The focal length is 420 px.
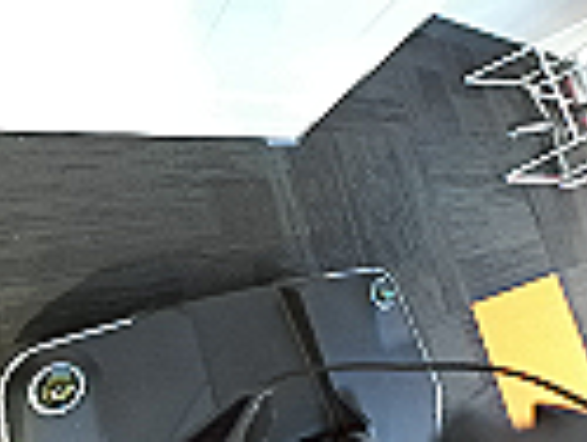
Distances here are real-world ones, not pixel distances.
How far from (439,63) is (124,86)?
1468 mm

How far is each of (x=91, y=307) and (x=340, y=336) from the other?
460mm

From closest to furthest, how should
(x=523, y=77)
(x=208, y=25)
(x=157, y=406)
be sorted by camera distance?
(x=157, y=406), (x=208, y=25), (x=523, y=77)

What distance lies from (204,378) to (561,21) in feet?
8.142

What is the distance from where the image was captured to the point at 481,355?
1.302m

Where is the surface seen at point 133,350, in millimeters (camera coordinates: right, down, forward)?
(-208, 169, 560)

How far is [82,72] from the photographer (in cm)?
73.8

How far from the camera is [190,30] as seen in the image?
70.8 cm

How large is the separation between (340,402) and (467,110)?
5.073 ft

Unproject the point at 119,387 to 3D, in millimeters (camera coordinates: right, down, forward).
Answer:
(-215, 207, 530)

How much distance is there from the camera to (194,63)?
0.790 m

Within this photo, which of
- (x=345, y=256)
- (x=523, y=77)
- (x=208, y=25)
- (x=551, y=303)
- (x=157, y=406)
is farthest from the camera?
(x=523, y=77)

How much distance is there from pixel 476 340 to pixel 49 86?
1317 mm

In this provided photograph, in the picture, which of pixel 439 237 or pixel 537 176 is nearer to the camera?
pixel 439 237

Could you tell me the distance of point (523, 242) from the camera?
1.680m

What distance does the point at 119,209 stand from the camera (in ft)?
2.908

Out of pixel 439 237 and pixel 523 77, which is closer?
pixel 439 237

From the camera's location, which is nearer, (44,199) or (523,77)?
(44,199)

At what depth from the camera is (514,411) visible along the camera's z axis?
129.3cm

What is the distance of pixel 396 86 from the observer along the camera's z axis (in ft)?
5.221

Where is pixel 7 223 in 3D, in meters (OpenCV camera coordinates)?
(-0.503, 0.005, 0.770)

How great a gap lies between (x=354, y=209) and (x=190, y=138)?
0.507m

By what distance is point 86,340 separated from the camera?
21.16 inches
